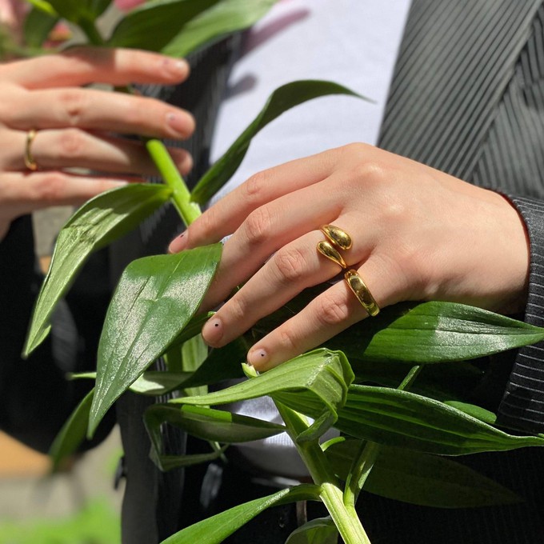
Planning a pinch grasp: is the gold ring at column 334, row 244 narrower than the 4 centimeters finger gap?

Yes.

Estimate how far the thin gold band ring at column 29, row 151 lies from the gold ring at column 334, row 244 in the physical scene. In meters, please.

0.244

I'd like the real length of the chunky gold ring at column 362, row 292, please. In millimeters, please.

19

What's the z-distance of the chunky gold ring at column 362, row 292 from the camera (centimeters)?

39.8

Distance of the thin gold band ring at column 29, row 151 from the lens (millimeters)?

585

